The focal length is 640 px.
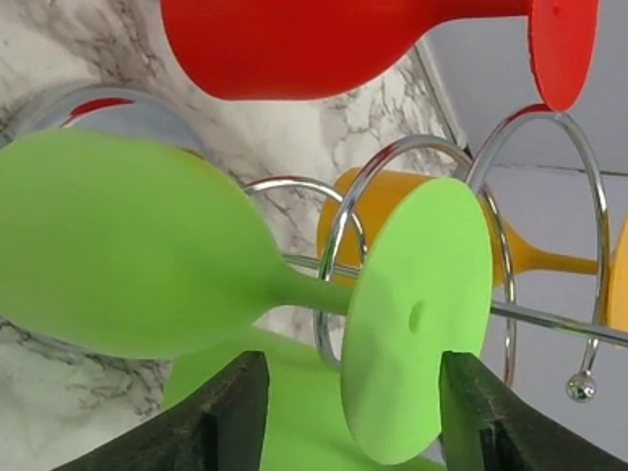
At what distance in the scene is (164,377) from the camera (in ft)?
1.383

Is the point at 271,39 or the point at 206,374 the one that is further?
the point at 206,374

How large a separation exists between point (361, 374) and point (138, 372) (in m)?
0.290

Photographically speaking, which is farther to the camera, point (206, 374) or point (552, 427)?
point (206, 374)

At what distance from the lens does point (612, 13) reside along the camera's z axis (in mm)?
524

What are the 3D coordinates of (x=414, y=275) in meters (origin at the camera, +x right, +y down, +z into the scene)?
(0.025, 0.010, 0.159)

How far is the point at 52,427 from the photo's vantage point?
360 mm

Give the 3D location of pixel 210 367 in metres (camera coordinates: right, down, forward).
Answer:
(-0.049, 0.064, 0.309)

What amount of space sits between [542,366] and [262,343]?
0.397 metres

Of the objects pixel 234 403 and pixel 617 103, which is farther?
pixel 617 103

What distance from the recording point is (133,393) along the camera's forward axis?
0.402 m

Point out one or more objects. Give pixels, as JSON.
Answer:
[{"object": "red glass", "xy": [283, 4]}, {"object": "wine glass rack", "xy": [599, 215]}]

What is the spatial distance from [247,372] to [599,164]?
66.0 centimetres

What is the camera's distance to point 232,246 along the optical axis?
0.653ft

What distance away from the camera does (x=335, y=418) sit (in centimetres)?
28.1

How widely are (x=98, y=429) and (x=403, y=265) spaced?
29.6 centimetres

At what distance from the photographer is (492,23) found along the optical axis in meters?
0.595

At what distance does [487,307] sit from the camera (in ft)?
0.628
